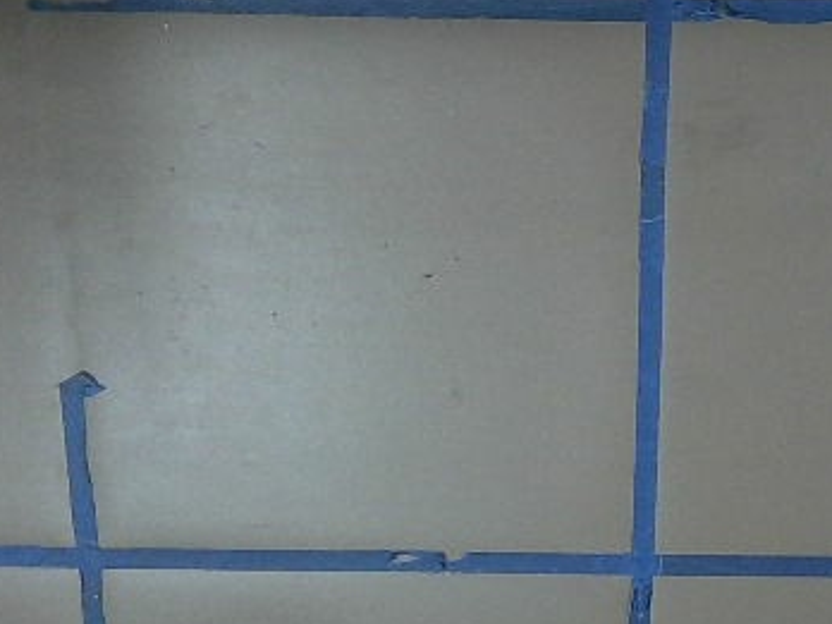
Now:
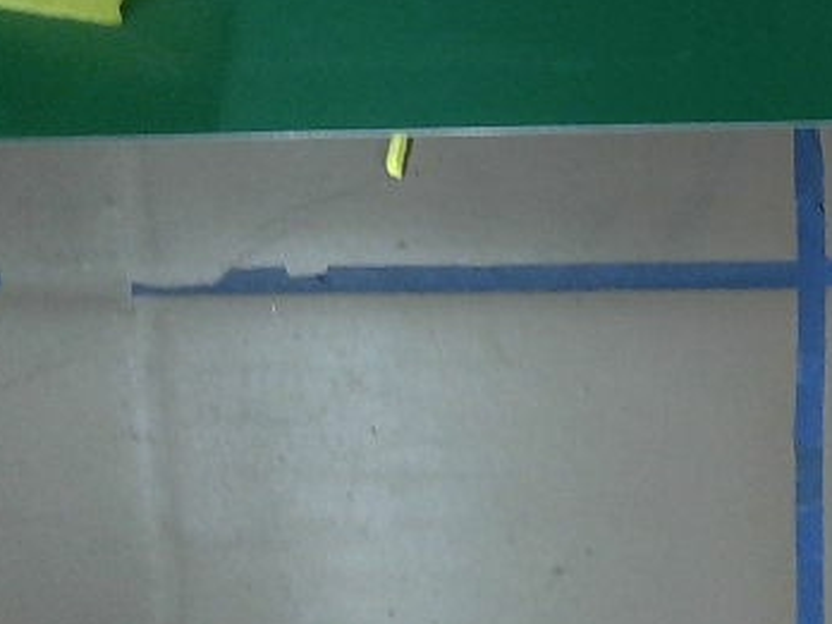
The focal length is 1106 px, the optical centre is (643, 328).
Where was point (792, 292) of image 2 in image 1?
[641, 25]
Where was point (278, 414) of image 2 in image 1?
[168, 126]
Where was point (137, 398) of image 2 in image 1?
[32, 107]
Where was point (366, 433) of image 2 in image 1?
[252, 146]
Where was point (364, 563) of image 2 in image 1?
[250, 268]
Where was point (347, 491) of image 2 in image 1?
[234, 200]
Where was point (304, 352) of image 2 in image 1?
[193, 67]
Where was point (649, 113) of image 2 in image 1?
out of view
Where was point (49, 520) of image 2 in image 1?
out of view
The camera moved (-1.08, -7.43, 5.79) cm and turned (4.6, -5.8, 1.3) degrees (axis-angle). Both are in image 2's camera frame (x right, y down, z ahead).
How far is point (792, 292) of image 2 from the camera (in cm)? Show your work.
Same point in image 1: (641, 25)
Lens distortion: small
With the camera's turn undone = (641, 25) rotated by (-4.6, 5.8, -1.3) degrees = (747, 116)
Shift in y = 116 - 292 = -176 px
Pixels from centre = 116 - 328 = -212 px
Depth = (focal length * move down - pixels from centre * move ahead) / shift = (1106 * (-7.43) - (-212) * 5.79) / (-176) = (-8217.58 - (-1227.48)) / (-176) = -6990.1 / (-176) = 39.7 cm
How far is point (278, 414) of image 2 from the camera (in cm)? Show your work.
Same point in image 1: (168, 126)
Lens distortion: small
With the camera's turn undone = (168, 126) rotated by (-4.6, 5.8, -1.3) degrees = (297, 231)
Shift in y = 231 - 414 = -183 px
Pixels from centre = 231 - 328 = -97 px
Depth = (focal length * move down - pixels from centre * move ahead) / shift = (1106 * (-7.43) - (-97) * 5.79) / (-183) = (-8217.58 - (-561.63)) / (-183) = -7655.95 / (-183) = 41.8 cm
